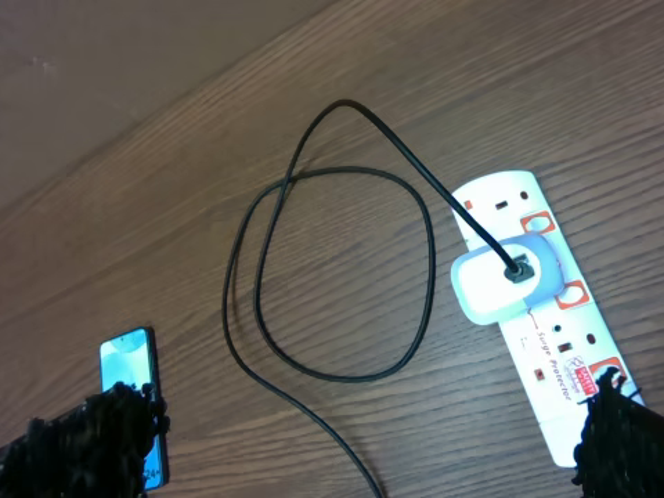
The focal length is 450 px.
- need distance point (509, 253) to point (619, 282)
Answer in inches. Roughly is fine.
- Somewhere around 4in.
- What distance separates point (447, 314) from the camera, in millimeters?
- 351mm, roughly.
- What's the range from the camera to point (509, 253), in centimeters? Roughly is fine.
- The depth is 28cm.
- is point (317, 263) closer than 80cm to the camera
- Yep
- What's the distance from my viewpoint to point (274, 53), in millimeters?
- The camera is 489mm from point (274, 53).
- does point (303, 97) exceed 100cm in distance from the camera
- Nope
